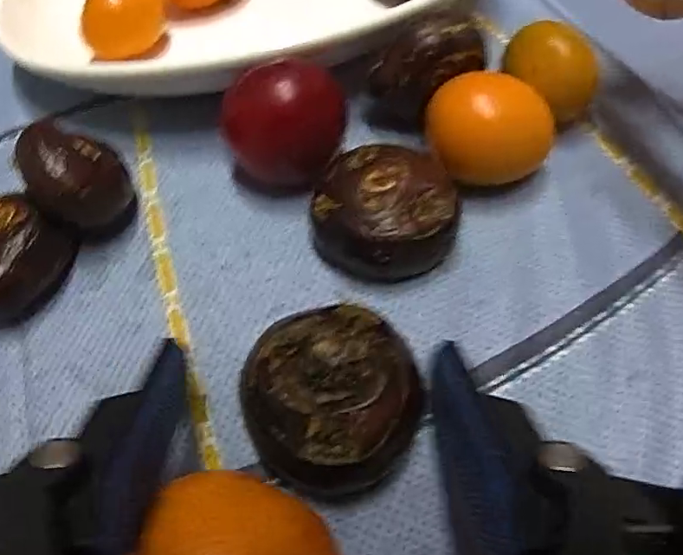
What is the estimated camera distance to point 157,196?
171 millimetres

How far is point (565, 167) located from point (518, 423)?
10.8 centimetres

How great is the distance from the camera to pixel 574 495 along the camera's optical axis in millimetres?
72

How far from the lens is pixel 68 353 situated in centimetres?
14.2

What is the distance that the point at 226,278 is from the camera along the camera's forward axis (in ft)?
0.503

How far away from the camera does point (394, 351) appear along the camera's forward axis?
0.386 ft

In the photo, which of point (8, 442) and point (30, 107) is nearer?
point (8, 442)

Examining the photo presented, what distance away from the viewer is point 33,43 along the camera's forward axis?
0.191m

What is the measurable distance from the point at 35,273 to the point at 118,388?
0.141 ft

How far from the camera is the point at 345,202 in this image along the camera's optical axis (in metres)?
0.140

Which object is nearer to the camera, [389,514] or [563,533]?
[563,533]

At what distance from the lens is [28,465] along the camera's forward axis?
0.071 meters

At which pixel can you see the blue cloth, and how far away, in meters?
(620, 311), 0.139 meters

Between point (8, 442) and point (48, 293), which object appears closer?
point (8, 442)

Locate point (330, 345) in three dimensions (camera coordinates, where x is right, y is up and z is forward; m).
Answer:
(-0.002, -0.015, 0.115)

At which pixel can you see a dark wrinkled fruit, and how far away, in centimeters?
[331, 399], 11.0 centimeters

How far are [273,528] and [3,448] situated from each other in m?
0.096

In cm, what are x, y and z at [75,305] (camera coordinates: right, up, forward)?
(-8.2, -1.0, 15.0)
